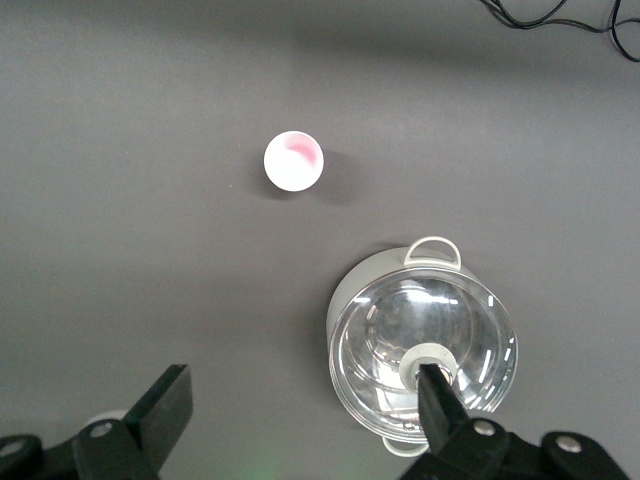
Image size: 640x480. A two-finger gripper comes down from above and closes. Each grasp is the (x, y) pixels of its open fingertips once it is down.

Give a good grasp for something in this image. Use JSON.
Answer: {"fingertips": [[292, 128], [318, 187]]}

